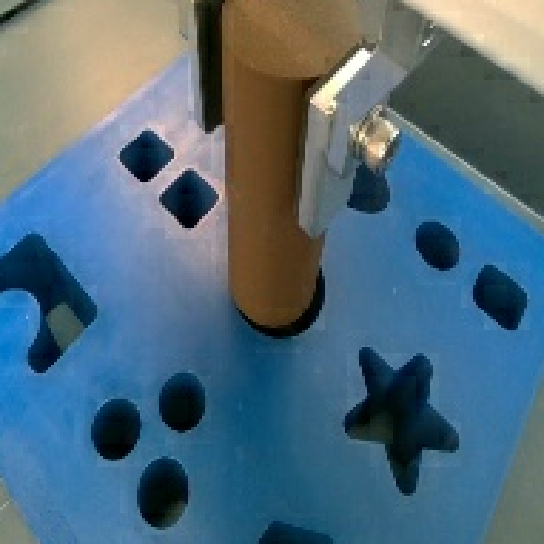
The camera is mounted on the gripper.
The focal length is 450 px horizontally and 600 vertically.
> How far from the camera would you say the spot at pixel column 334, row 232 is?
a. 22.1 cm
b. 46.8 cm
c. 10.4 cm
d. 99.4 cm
a.
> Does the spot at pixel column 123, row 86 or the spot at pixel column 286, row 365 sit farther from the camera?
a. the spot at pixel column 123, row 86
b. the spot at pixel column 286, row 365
a.
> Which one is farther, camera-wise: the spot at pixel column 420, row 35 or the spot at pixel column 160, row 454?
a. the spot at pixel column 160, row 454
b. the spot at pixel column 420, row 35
a.
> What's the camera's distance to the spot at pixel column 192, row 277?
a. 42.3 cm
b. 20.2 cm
b.
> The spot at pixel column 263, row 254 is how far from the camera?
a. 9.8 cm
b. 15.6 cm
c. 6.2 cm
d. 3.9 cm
b.
